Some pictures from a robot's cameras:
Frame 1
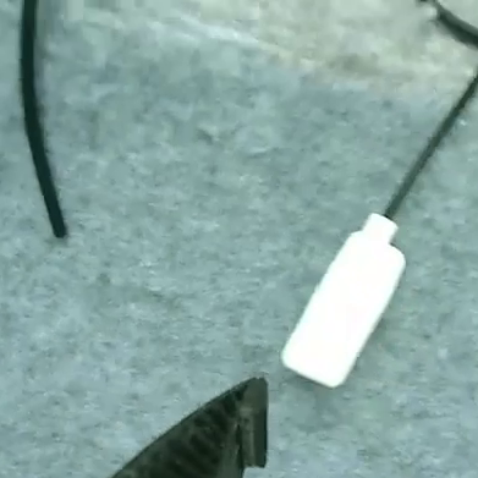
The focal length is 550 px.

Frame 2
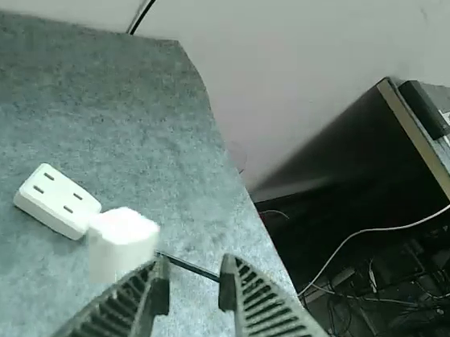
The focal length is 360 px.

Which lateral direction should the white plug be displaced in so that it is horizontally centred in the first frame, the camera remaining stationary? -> left
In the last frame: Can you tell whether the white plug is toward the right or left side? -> left
